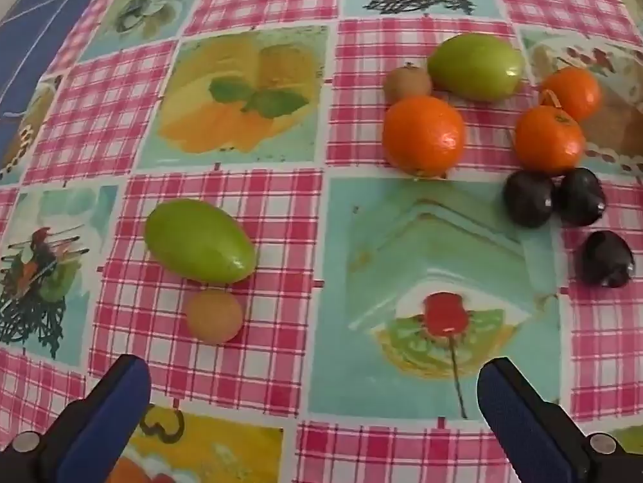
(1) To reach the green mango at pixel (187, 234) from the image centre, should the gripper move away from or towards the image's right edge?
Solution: away from
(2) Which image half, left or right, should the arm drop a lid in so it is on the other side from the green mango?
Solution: right
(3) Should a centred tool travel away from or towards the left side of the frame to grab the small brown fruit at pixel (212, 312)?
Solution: towards
